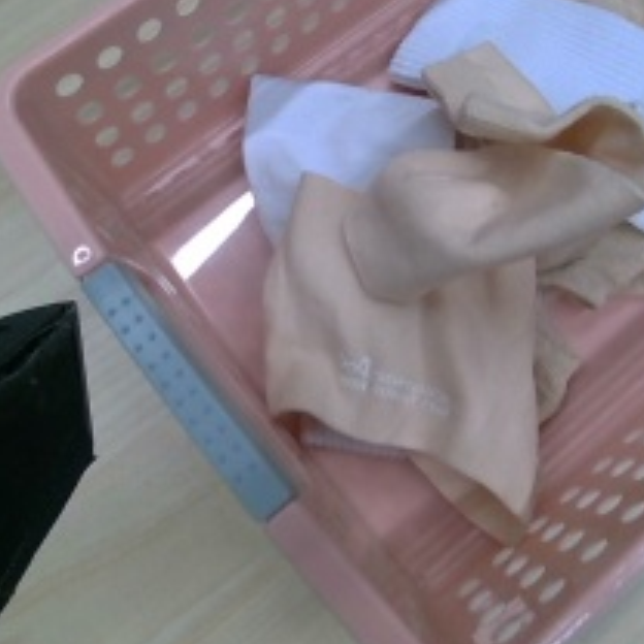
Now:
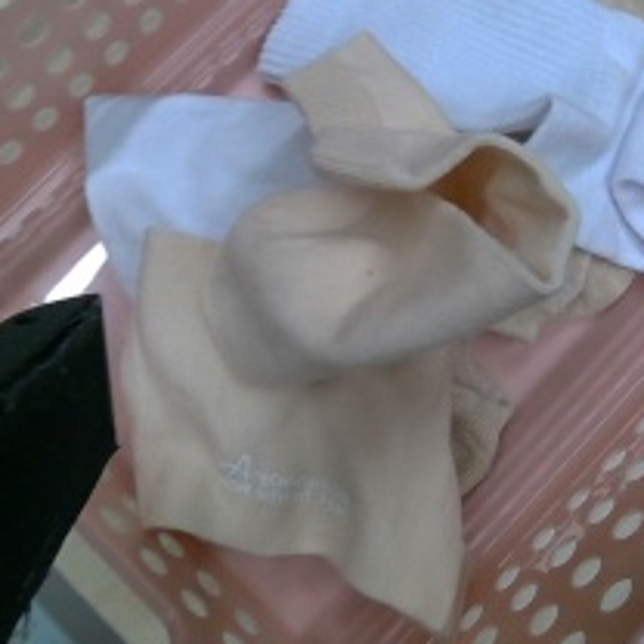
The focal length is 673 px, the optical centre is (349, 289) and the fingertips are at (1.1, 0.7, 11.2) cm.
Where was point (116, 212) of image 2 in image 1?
[268, 165]
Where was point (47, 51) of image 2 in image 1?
[239, 31]
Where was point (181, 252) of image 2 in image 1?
[329, 192]
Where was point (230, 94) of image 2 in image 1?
[367, 86]
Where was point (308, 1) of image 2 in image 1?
[433, 22]
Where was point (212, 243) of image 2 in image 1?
[352, 190]
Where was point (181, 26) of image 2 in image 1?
[328, 32]
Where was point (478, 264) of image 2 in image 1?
[594, 183]
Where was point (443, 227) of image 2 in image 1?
[560, 167]
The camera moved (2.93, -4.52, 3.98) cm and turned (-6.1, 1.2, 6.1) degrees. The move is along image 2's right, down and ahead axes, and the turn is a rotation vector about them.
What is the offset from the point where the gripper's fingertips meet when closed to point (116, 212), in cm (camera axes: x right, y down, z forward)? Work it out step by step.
Match in image 1: (268, 165)
Lens distortion: small
Corrected for the turn = (268, 165) rotated by (6.1, -1.2, -6.1) degrees = (234, 99)
Parallax in x = 234 - 116 = 118 px
Pixels from centre = 234 - 349 = -115 px
Depth = (focal length · move right - pixels from centre · move ahead) / parallax = (673 · 2.93 - (-115) · 3.98) / 118 = (1971.89 - (-457.7)) / 118 = 2429.59 / 118 = 20.6 cm
Right of the camera = (x - centre x) · depth / focal length = (116 - 349) · 20.6 / 673 = -7.1 cm
Down from the camera = (y - centre y) · depth / focal length = (212 - 289) · 20.6 / 673 = -2.4 cm
Offset = (right, down, depth) - fingertips = (-7.1, -2.4, 20.6) - (1.1, 0.7, 11.2) = (-8.2, -3.1, 9.4) cm
If I closed now, would that point be between the fingertips? no
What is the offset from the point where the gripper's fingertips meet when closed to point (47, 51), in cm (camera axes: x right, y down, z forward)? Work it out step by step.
Match in image 1: (239, 31)
Lens distortion: small
Corrected for the turn = (239, 31) rotated by (6.1, -1.2, -6.1) degrees = (187, -41)
Parallax in x = 187 - 47 = 140 px
Pixels from centre = 187 - 349 = -162 px
Depth = (focal length · move right - pixels from centre · move ahead) / parallax = (673 · 2.93 - (-162) · 3.98) / 140 = (1971.89 - (-644.76)) / 140 = 2616.65 / 140 = 18.7 cm
Right of the camera = (x - centre x) · depth / focal length = (47 - 349) · 18.7 / 673 = -8.4 cm
Down from the camera = (y - centre y) · depth / focal length = (51 - 289) · 18.7 / 673 = -6.6 cm
Offset = (right, down, depth) - fingertips = (-8.4, -6.6, 18.7) - (1.1, 0.7, 11.2) = (-9.5, -7.3, 7.5) cm
If I closed now, would that point be between the fingertips? no
